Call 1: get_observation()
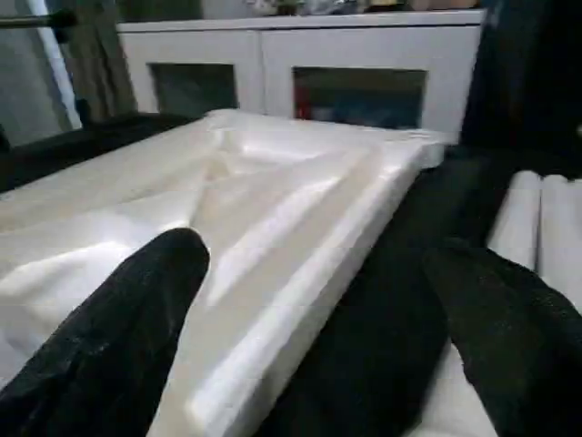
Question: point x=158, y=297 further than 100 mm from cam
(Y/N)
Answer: N

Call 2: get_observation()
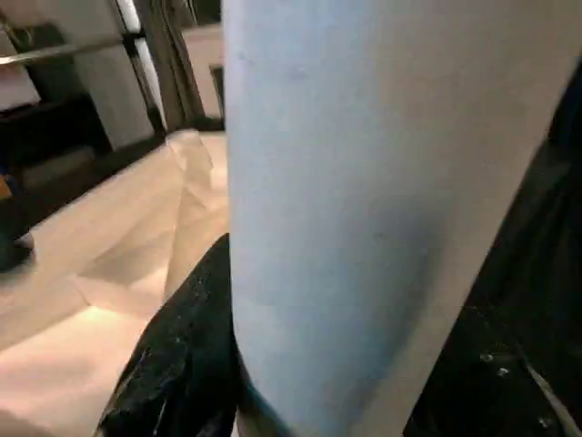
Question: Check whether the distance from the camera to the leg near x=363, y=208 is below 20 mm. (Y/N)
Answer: N

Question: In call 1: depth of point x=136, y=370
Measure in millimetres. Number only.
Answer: 66

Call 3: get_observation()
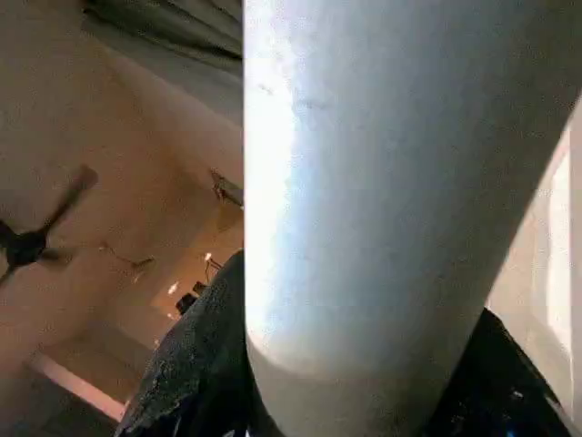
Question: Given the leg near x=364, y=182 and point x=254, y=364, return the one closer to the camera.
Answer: leg near x=364, y=182

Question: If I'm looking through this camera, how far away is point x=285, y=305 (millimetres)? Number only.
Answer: 57

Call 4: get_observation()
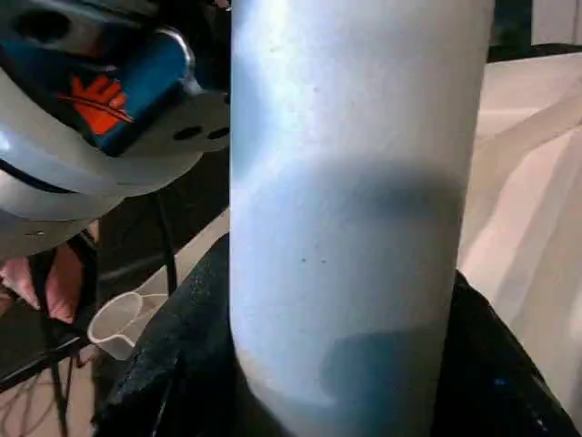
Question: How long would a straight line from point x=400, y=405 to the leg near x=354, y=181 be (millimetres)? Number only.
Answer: 43

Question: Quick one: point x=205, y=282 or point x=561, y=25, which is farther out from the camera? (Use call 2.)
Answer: point x=205, y=282

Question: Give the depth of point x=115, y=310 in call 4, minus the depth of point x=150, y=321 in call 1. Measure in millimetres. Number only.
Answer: 293

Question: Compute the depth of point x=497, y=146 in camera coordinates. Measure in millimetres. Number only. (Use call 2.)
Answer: 45

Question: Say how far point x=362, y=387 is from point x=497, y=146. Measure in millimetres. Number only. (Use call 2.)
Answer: 44

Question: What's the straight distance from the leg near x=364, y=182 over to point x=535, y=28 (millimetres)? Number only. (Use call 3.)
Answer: 24

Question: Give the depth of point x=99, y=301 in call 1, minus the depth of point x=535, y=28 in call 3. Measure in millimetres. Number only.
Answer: 27

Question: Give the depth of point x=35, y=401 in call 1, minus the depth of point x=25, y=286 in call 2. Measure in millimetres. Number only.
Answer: -323

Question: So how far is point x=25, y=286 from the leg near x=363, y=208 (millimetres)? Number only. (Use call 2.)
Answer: 440

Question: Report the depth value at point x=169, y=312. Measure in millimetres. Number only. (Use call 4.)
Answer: 69

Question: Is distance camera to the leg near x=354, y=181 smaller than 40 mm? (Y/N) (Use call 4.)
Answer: N

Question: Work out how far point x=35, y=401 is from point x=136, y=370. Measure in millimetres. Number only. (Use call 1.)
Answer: 18

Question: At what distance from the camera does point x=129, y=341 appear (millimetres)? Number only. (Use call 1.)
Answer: 63

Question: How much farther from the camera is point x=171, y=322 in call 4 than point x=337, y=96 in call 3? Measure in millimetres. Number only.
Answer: 24

